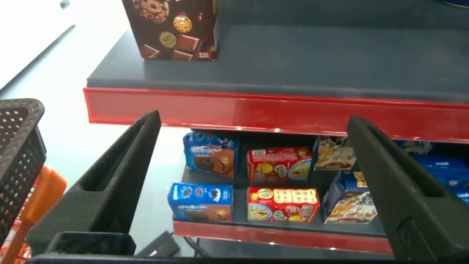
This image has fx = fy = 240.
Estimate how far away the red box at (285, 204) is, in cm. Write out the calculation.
Actual size ≈ 14.4 cm
Edges: (248, 204), (318, 205)
Apparent size = √((318 - 248)² + (205 - 204)²) = 70 px
Depth = focal length · actual size / apparent size = 240 · 14.4 / 70 = 49.4 cm
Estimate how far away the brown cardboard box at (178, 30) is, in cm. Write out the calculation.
Actual size ≈ 8.9 cm
Edges: (133, 30), (215, 30)
Apparent size = 215 - 133 = 82 px
Depth = focal length · actual size / apparent size = 240 · 8.9 / 82 = 26.0 cm
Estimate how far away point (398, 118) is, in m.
0.240
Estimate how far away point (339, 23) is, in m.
0.332
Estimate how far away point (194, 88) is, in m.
0.251
